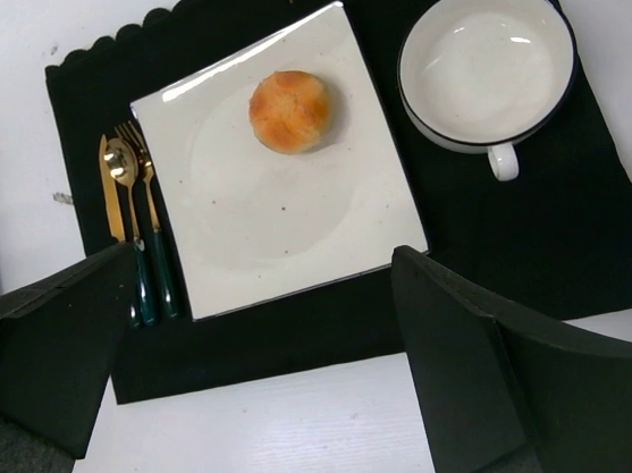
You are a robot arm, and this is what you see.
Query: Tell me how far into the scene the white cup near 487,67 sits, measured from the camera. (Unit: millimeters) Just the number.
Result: 322
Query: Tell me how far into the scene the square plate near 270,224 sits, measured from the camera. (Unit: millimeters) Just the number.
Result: 381
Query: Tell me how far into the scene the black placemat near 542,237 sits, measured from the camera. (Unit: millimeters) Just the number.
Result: 308
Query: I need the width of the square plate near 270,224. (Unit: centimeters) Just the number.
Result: 20.9
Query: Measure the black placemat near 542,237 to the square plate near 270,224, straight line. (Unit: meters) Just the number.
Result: 0.205
